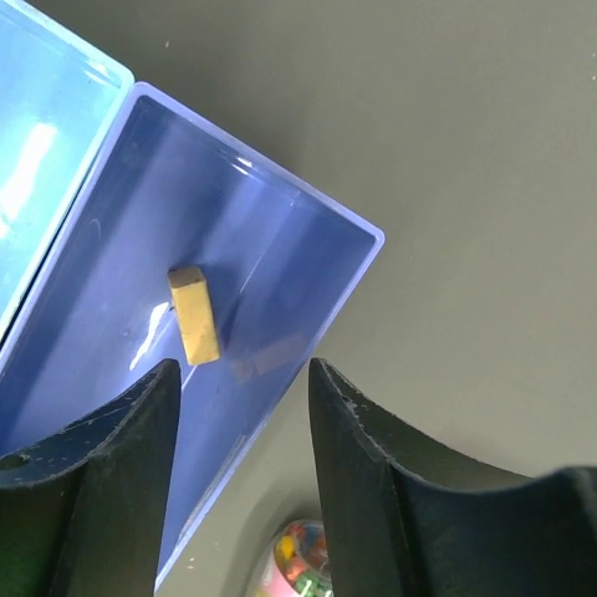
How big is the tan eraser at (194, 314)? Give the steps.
Actual size ≈ 3.7 cm
Endpoints: (184, 268), (205, 364)
Size in pixels = √((205 - 184)² + (364 - 268)²) = 98 px
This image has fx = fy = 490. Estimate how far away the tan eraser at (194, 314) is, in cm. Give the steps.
Depth = focal length × actual size / size in pixels = 490 × 3.7 / 98 = 18.5 cm
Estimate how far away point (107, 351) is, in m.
0.20
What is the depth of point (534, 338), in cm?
23.9
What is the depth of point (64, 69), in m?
0.16
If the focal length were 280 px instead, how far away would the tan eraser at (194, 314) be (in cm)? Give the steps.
Depth = focal length × actual size / size in pixels = 280 × 3.7 / 98 = 10.6 cm
